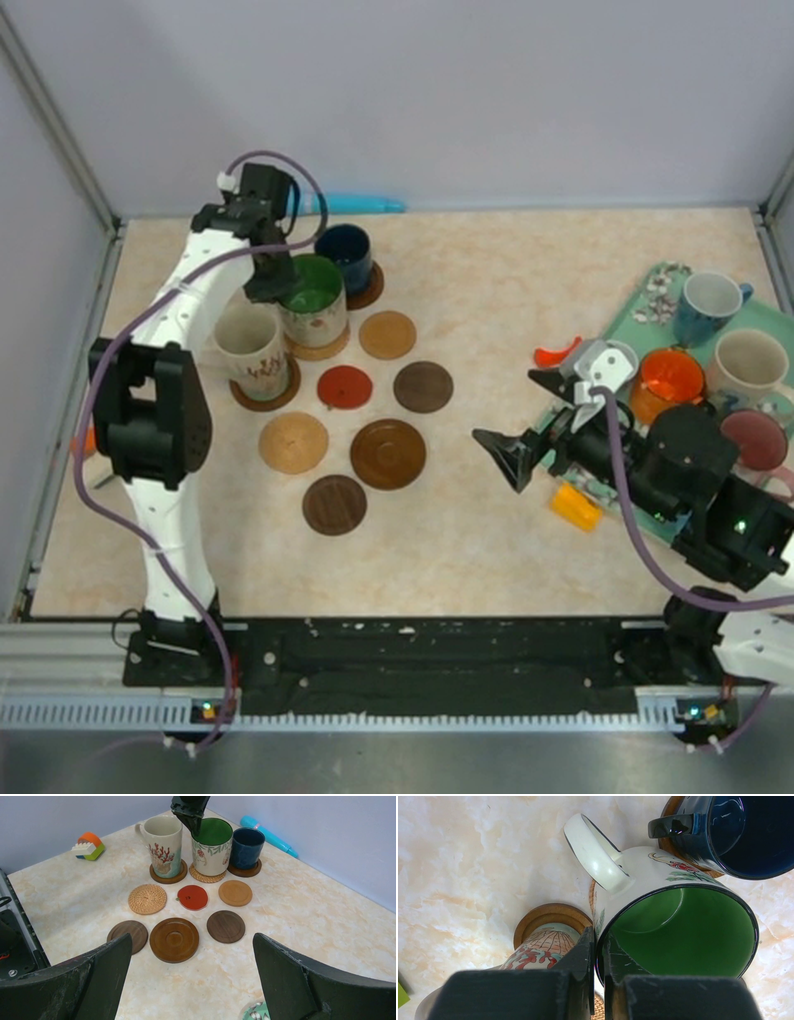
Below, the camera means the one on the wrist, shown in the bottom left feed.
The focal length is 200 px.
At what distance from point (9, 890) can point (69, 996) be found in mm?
656

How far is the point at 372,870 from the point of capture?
529mm

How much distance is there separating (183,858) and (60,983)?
587mm

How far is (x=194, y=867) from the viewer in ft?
1.85

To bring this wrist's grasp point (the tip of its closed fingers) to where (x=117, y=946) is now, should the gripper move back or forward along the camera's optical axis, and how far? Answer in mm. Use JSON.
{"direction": "back", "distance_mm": 31}

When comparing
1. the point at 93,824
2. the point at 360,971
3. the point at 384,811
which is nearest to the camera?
the point at 360,971

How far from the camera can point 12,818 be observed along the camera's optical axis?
1.809ft

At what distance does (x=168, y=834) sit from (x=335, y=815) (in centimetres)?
44.5

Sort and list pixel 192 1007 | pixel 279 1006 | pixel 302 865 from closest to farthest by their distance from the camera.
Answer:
pixel 279 1006, pixel 192 1007, pixel 302 865

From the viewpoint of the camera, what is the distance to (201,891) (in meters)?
0.54

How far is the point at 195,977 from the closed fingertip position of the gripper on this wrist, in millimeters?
283

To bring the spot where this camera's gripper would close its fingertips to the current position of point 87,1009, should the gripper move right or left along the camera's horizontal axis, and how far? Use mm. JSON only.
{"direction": "left", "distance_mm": 44}

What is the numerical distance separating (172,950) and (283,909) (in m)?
0.30

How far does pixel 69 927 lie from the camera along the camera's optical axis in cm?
46.9

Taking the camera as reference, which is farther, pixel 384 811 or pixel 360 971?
pixel 384 811

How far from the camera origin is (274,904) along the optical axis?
0.53m

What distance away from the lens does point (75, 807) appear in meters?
0.63

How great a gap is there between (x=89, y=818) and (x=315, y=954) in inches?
31.05

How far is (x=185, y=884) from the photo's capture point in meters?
0.56

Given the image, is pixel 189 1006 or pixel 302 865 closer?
pixel 189 1006

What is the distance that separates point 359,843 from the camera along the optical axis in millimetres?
519

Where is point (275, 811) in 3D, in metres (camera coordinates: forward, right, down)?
(0.646, 0.248, -0.317)

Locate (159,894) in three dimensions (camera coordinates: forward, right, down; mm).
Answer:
(529, -103, -38)

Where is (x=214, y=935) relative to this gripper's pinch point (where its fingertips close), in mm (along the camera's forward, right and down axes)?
(312, 41, 38)

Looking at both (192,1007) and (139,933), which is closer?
(192,1007)

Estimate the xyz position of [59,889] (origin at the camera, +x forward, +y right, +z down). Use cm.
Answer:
(53.8, -37.3, -5.3)

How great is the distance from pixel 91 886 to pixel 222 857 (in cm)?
36.3
